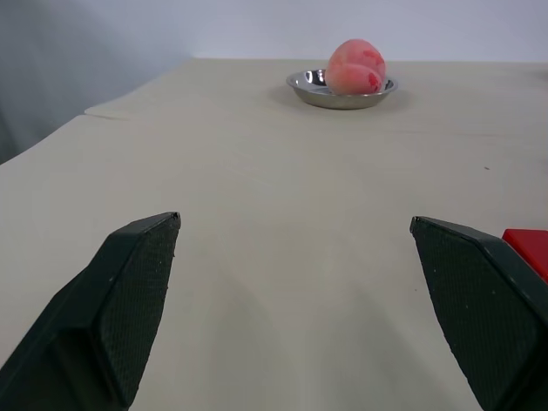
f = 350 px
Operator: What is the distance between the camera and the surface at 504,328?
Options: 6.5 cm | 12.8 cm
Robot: 6.5 cm
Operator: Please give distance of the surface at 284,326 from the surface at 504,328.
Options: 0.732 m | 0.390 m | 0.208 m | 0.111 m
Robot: 0.111 m
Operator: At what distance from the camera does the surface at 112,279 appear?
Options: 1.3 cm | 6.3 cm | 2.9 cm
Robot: 6.3 cm
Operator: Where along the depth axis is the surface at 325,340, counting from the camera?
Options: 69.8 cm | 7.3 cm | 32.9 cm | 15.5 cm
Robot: 15.5 cm
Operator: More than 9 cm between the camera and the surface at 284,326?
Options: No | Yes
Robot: Yes
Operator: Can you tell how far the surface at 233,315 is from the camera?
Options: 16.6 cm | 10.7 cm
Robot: 16.6 cm
